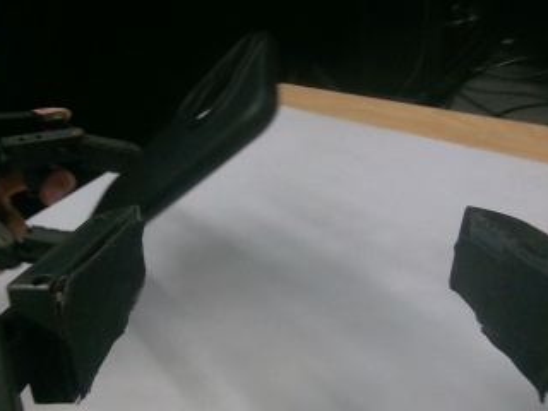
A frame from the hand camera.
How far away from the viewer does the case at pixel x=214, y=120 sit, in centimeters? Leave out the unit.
16.9
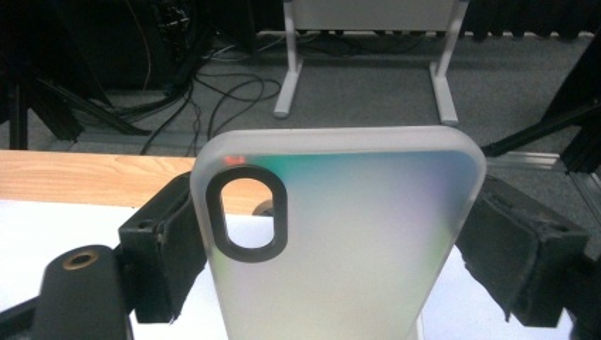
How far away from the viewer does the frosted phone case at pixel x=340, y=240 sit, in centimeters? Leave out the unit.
7.9
